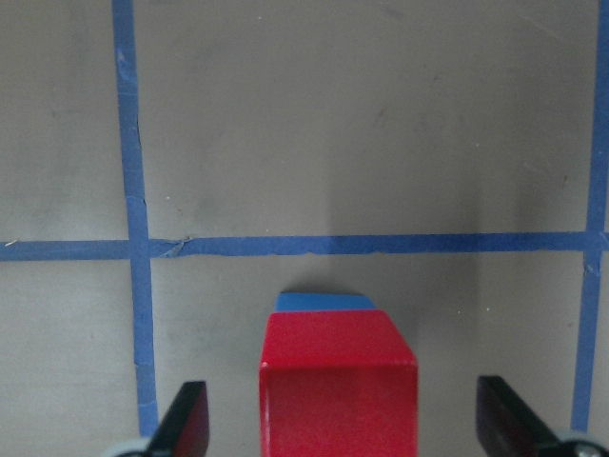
Looking down the gripper's axis, the fingertips are behind the blue block @ 324,303 by 5.6 cm.
To line the gripper up with the blue block @ 324,303, it should move 0.3 cm left and 1.5 cm up.
The camera is separated from the red block @ 339,390 by 14.0 cm.
